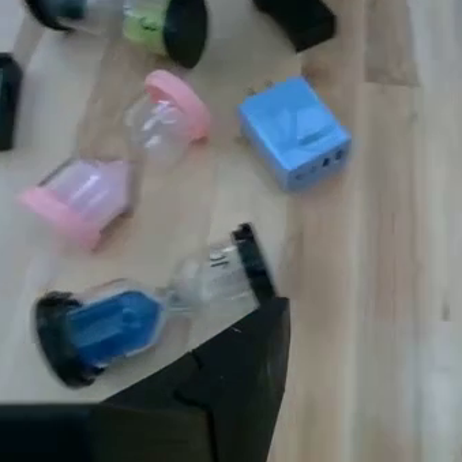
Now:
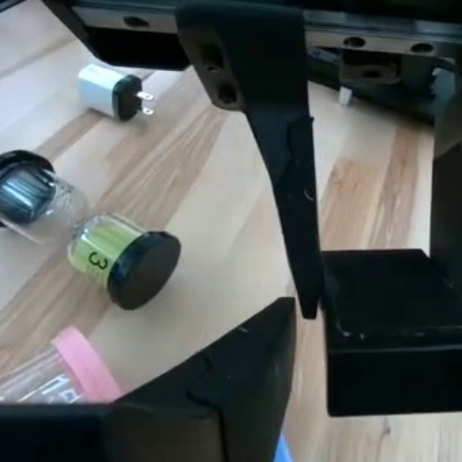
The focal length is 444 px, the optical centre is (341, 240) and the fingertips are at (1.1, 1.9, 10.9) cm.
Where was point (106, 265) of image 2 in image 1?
[156, 26]
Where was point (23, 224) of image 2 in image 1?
[77, 19]
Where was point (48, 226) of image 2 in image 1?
[98, 15]
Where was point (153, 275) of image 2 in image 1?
[193, 36]
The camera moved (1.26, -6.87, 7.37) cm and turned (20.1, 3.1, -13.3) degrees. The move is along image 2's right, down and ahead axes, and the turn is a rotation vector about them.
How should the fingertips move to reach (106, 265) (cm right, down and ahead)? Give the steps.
Same point in image 1: (156, 26)
Lens distortion: small
Corrected for the turn = (156, 26) rotated by (-20.1, -3.1, 13.3) degrees = (182, 158)
Parallax in y = 158 - 265 = -107 px
Pixels from centre = 158 - 240 = -82 px
Depth = (focal length · move down - pixels from centre · move ahead) / parallax = (444 · (-6.87) - (-82) · 7.37) / (-107) = (-3050.28 - (-604.34)) / (-107) = -2445.94 / (-107) = 22.9 cm
Right of the camera = (x - centre x) · depth / focal length = (106 - 341) · 22.9 / 444 = -12.1 cm
Down from the camera = (y - centre y) · depth / focal length = (265 - 240) · 22.9 / 444 = 1.3 cm
From the fingertips = (right, down, depth) - fingertips = (-12.1, 1.3, 22.9) - (1.1, 1.9, 10.9) = (-13.2, -0.6, 12.0) cm
Between the fingers? no
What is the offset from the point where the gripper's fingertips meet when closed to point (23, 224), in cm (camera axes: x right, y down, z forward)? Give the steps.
Same point in image 1: (77, 19)
Lens distortion: small
Corrected for the turn = (77, 19) rotated by (-20.1, -3.1, 13.3) degrees = (114, 135)
Parallax in x = 114 - 23 = 91 px
Pixels from centre = 114 - 341 = -227 px
Depth = (focal length · move right - pixels from centre · move ahead) / parallax = (444 · 1.26 - (-227) · 7.37) / 91 = (559.44 - (-1672.99)) / 91 = 2232.43 / 91 = 24.5 cm
Right of the camera ≈ -17.8 cm
Down from the camera ≈ -0.9 cm
From the fingertips = (right, down, depth) - fingertips = (-17.8, -0.9, 24.5) - (1.1, 1.9, 10.9) = (-18.9, -2.8, 13.6) cm
Between the fingers? no
